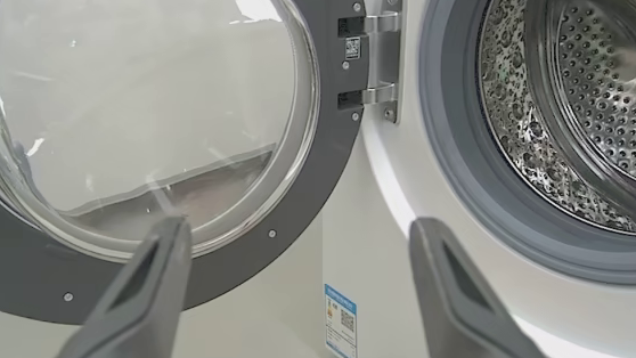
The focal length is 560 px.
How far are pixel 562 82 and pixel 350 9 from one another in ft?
1.48

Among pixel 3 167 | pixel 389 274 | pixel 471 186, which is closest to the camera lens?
pixel 3 167

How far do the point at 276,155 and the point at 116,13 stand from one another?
0.511ft

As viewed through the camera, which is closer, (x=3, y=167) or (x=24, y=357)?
(x=3, y=167)

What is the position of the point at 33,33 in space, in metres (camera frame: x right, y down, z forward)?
(-0.189, -0.097, 0.368)

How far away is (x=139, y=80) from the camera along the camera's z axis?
0.40 meters

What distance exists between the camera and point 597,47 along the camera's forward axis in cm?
79.9

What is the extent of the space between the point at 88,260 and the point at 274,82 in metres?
0.22

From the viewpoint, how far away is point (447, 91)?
557mm

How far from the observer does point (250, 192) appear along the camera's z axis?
449mm

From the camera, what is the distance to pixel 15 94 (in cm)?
36.9

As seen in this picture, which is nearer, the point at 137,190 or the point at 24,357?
the point at 137,190

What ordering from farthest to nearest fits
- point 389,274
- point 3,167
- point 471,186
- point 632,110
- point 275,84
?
point 632,110
point 389,274
point 471,186
point 275,84
point 3,167

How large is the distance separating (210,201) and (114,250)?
0.276ft

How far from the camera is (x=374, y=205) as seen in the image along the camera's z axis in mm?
626

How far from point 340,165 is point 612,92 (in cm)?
44.3

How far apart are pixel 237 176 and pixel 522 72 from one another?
1.763ft

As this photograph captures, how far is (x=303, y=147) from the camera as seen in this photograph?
1.508 feet

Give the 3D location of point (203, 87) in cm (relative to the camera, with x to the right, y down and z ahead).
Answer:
(-8.5, -6.9, 41.8)

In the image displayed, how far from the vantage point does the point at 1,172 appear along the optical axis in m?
0.38

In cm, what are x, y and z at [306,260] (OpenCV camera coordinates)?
(-2.5, 15.5, 109.4)

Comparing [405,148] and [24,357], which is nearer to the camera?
[405,148]

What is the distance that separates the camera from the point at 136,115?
406 mm
